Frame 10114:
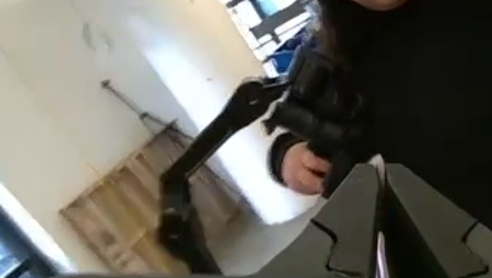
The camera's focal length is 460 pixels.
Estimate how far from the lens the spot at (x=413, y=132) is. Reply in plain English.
The depth of the spot at (x=413, y=132) is 0.58 m.
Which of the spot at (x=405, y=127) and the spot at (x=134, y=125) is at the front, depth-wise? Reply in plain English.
Of the spot at (x=134, y=125) and the spot at (x=405, y=127), the one nearer the lens is the spot at (x=405, y=127).
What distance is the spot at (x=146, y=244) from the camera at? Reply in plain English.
Seen from the camera, the spot at (x=146, y=244) lies at a depth of 3.68 m.
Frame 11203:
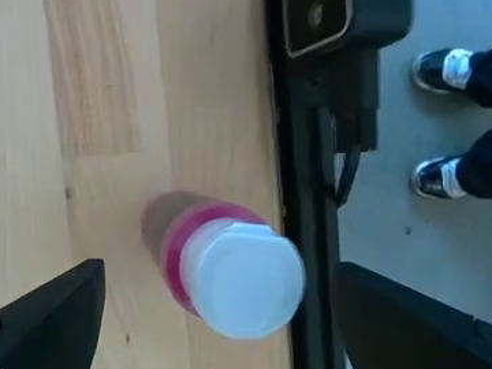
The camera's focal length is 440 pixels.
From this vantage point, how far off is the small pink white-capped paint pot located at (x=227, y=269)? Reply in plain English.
The small pink white-capped paint pot located at (x=227, y=269) sits 0.10 m from the camera.
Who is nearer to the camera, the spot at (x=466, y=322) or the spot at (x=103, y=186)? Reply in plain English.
In this photo, of the spot at (x=466, y=322) and the spot at (x=103, y=186), the one closer to the camera is the spot at (x=466, y=322).
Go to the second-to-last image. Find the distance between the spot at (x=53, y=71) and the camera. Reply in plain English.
The depth of the spot at (x=53, y=71) is 3.35 m.
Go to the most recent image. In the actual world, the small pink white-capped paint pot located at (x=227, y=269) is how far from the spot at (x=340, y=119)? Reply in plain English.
As the crow flies, the small pink white-capped paint pot located at (x=227, y=269) to the spot at (x=340, y=119) is 0.11 m.
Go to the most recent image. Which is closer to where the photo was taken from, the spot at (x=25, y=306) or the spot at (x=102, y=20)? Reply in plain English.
When the spot at (x=25, y=306) and the spot at (x=102, y=20) are compared by distance to the camera, the closer is the spot at (x=25, y=306).
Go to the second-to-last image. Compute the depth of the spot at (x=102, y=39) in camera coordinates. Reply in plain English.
The distance between the lens and the spot at (x=102, y=39) is 3.62 m.
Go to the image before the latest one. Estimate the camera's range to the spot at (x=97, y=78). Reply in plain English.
Measured from the camera, the spot at (x=97, y=78) is 3.54 m away.
